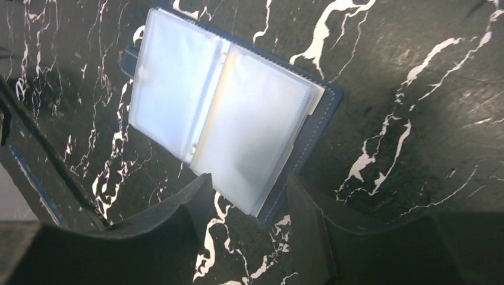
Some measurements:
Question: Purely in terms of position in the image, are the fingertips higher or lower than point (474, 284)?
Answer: Higher.

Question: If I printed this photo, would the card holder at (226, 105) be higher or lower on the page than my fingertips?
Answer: Higher.

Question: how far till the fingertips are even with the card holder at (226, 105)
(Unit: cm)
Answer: 4.7 centimeters.

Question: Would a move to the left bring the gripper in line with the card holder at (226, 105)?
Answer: Yes.

